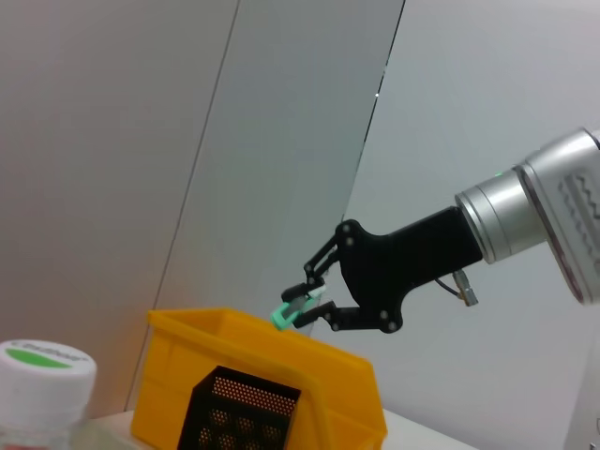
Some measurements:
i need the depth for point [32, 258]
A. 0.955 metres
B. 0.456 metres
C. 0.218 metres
B. 0.456 metres
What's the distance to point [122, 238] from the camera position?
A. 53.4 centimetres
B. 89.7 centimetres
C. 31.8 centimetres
A. 53.4 centimetres
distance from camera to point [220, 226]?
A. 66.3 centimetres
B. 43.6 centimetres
A. 66.3 centimetres
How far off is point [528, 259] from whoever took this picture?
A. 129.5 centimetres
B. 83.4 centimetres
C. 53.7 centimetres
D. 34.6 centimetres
B. 83.4 centimetres
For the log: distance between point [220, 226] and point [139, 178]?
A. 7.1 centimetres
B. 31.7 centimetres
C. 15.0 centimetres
C. 15.0 centimetres
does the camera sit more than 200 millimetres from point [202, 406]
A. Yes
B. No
A. Yes
